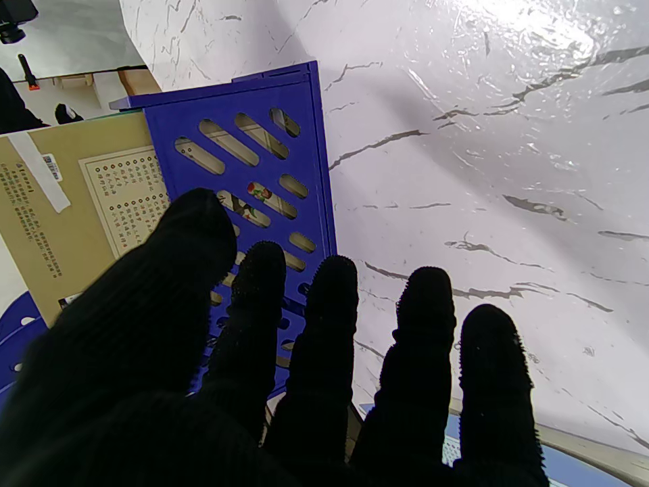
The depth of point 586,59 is 13 centimeters.
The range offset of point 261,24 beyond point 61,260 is 9 centimeters.
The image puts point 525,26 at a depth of 14 centimeters.
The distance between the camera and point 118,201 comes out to 22 centimeters.
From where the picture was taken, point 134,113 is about 22 centimeters away.
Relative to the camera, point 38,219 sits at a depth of 20 centimeters.
